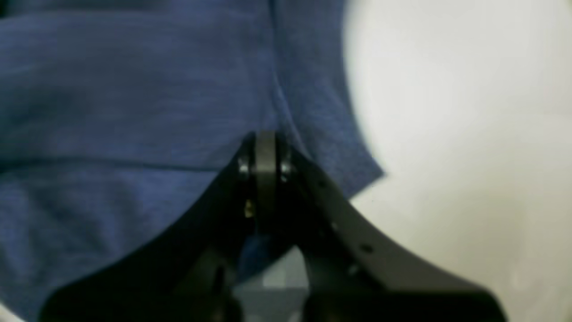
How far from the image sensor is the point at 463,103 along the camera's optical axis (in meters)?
0.12

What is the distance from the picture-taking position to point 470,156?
0.411ft

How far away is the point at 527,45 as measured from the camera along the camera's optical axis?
12.0cm

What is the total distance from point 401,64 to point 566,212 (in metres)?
0.12

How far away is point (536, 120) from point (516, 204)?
44 mm

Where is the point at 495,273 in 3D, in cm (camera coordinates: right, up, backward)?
(11.3, -6.0, -13.0)

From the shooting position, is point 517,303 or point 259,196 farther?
point 517,303

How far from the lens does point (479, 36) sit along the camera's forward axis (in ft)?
0.39

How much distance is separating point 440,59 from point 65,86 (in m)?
0.19

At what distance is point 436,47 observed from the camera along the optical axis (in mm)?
120

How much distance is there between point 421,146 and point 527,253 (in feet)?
0.27

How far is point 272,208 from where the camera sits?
98 millimetres

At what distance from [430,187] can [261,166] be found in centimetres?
9.1

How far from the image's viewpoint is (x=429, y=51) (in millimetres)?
121

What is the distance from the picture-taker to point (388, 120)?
0.12 metres

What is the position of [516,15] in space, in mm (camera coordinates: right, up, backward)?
(114, 72, -119)

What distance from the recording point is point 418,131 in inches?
4.89

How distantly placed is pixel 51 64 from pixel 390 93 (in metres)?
0.17

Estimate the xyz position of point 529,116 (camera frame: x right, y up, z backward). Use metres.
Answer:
(0.124, 0.023, -0.123)
